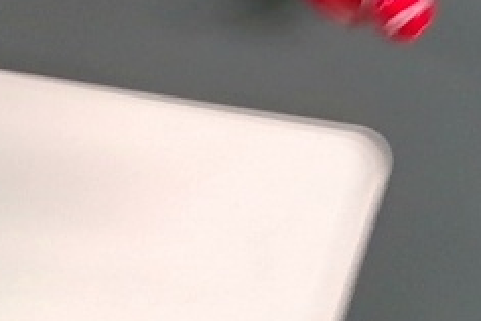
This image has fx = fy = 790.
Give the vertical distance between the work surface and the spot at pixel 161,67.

roughly 0.0 centimeters

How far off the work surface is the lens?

roughly 52.2 centimeters

